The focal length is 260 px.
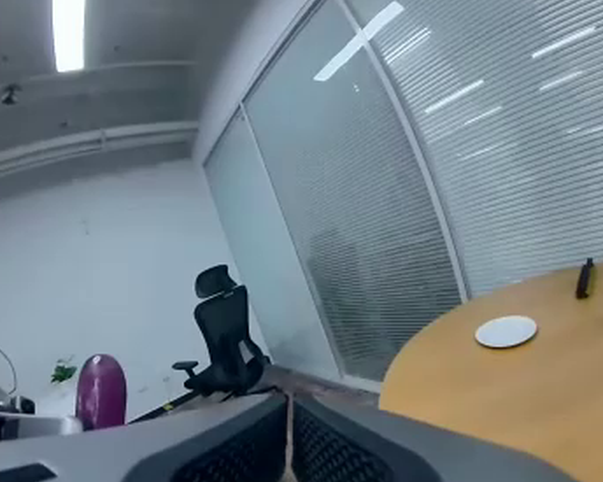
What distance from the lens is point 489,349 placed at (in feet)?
1.714

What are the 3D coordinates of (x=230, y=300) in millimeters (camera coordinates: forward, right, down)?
(1827, -509, 423)

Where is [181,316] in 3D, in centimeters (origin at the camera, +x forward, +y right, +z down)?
(259.1, -127.7, 78.7)

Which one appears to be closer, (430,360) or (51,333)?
(430,360)

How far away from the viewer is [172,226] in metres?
2.781

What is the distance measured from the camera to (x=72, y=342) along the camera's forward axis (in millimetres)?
1983

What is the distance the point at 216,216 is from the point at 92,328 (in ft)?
5.985

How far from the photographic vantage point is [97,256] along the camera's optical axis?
2311 mm

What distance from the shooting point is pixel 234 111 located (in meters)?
2.203

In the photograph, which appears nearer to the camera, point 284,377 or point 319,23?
point 319,23

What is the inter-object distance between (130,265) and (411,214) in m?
2.633

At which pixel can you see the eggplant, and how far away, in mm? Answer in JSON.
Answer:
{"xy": [99, 391], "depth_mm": 165}

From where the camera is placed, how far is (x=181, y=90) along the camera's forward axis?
9.564 ft

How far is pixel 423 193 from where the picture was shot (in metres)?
1.168

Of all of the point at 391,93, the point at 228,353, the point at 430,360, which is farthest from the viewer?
the point at 228,353

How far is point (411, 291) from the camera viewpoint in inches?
52.20

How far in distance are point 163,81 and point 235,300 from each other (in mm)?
2662

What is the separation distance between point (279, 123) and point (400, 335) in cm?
161.0
